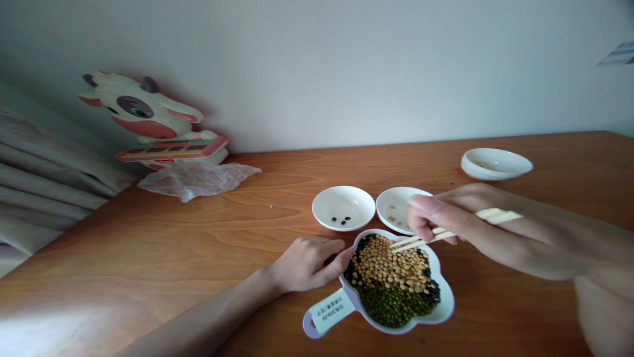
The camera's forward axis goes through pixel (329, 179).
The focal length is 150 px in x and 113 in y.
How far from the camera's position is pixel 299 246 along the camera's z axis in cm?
23.9

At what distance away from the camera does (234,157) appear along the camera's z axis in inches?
21.48

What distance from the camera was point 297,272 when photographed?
8.33 inches

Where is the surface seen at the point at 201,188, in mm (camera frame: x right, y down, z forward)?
(-338, 32, 407)

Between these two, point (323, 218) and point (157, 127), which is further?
point (157, 127)

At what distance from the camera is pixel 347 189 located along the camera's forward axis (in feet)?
1.039

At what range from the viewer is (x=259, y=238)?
30.5 centimetres

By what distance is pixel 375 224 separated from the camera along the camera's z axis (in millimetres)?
280

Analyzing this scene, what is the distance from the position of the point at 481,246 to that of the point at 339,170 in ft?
1.192

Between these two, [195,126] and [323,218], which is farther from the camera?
[195,126]

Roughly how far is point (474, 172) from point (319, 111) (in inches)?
41.68

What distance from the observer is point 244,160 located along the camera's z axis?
1.721ft

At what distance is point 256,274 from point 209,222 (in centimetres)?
20.3

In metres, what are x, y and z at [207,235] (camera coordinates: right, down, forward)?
(-0.254, 0.155, 0.320)

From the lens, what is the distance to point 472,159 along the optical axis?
396mm

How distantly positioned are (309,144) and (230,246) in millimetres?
1012

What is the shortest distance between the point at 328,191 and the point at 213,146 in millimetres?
382

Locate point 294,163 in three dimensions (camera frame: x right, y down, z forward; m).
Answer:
(-0.108, -0.067, 0.490)

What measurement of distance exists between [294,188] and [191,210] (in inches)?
10.29

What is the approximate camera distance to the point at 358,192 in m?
0.315
